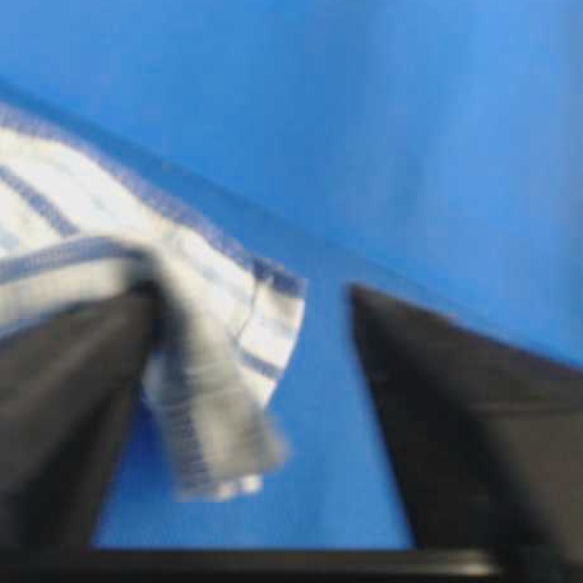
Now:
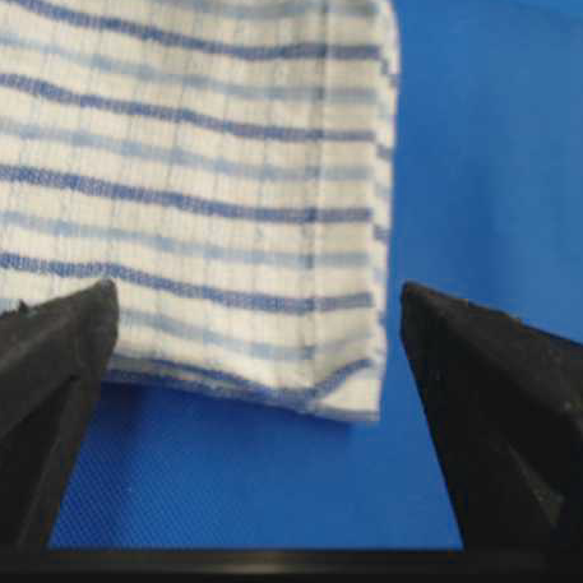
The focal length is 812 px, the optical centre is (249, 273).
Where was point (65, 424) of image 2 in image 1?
on the gripper
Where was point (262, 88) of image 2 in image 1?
hidden
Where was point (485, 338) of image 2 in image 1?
on the gripper
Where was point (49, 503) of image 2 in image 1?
on the gripper
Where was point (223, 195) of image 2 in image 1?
hidden
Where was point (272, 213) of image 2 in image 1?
hidden
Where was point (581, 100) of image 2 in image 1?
hidden
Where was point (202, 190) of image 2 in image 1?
hidden
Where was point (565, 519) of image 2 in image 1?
on the gripper
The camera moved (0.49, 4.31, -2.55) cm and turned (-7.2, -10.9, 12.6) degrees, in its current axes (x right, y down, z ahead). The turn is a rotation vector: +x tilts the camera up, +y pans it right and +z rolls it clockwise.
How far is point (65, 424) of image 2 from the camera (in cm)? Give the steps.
Same point in image 1: it moves with the camera, so can't triangulate
Depth by eye ≈ 13.8 cm
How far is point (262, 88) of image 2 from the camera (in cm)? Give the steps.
Same point in image 1: hidden, so can't triangulate
Depth by eye ≈ 24.6 cm
